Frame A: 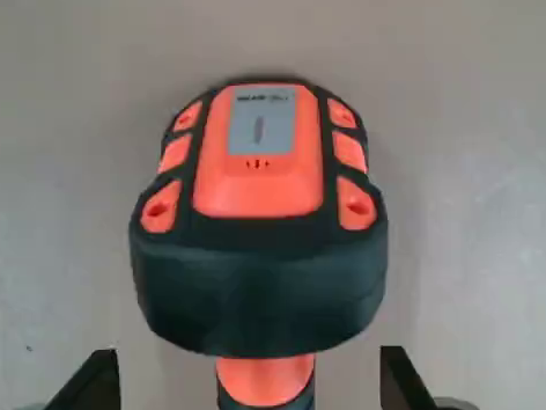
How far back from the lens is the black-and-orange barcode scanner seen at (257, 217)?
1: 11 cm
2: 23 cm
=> 1
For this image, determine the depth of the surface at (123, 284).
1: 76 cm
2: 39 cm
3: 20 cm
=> 3
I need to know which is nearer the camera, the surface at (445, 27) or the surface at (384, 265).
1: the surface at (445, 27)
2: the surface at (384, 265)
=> 2
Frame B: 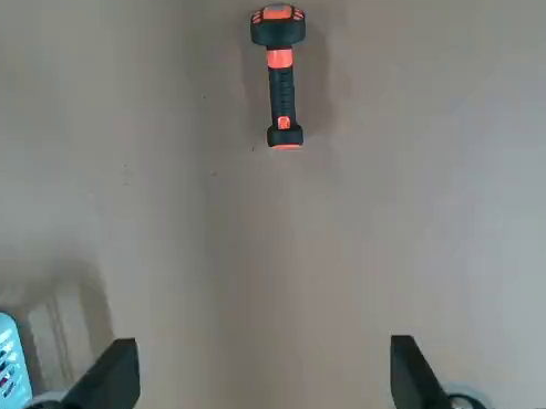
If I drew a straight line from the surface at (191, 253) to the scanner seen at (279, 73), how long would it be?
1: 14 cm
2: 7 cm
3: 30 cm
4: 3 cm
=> 3
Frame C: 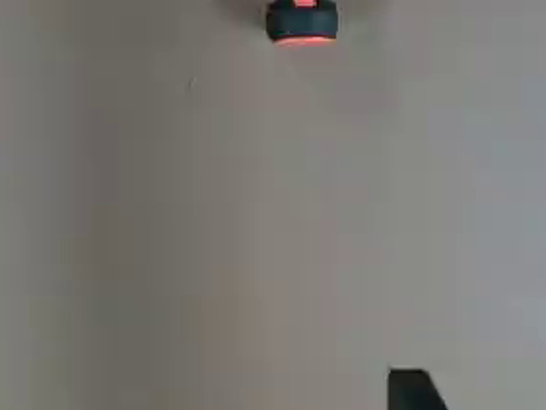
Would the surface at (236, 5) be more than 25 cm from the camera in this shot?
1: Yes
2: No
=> 1
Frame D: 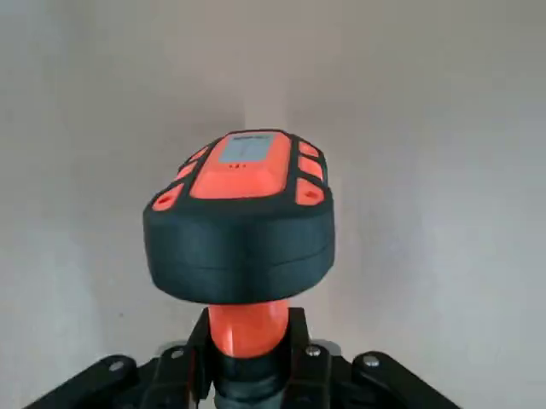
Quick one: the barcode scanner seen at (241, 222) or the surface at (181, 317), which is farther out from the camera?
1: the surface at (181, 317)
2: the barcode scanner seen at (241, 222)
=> 1
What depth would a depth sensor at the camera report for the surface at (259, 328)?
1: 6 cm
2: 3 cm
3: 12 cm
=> 3
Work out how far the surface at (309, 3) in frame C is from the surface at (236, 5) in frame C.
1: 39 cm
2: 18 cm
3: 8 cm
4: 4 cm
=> 3
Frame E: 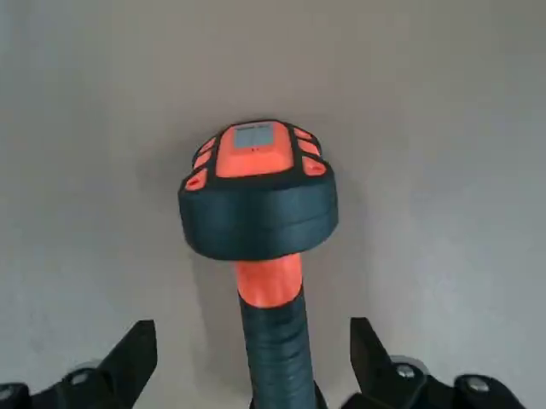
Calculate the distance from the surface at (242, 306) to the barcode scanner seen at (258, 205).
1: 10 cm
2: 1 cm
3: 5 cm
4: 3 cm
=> 3
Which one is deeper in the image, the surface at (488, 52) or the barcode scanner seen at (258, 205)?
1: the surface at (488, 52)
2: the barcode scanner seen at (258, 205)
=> 1
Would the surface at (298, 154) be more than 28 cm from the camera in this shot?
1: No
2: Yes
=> 1
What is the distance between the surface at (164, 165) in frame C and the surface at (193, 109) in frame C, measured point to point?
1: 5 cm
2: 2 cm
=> 1
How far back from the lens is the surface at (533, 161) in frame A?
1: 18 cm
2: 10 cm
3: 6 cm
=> 1
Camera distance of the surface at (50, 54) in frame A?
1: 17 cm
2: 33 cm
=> 1
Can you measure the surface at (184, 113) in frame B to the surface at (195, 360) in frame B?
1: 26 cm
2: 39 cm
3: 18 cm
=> 2
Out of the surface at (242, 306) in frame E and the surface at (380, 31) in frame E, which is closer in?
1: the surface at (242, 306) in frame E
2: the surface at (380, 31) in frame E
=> 1
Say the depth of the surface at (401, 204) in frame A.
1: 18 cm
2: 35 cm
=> 1
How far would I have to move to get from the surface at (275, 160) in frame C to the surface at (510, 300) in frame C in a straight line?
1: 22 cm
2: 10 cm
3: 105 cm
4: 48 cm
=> 1
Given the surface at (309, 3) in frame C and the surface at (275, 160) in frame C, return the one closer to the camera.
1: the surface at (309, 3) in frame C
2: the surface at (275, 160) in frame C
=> 1
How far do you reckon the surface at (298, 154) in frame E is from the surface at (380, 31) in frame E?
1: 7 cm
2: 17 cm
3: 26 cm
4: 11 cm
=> 4
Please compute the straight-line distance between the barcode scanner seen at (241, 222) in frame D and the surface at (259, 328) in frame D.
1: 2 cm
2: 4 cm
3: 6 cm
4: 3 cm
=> 2
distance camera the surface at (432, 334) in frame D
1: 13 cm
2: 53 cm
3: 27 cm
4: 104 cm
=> 3
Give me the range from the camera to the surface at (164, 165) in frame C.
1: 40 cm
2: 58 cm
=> 2
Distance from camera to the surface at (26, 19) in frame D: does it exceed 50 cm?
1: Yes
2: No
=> 2
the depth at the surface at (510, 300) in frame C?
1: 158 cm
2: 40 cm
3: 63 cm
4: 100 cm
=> 3
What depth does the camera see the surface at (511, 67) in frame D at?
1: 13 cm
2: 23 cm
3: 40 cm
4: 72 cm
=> 2
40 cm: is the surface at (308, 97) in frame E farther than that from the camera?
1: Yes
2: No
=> 2
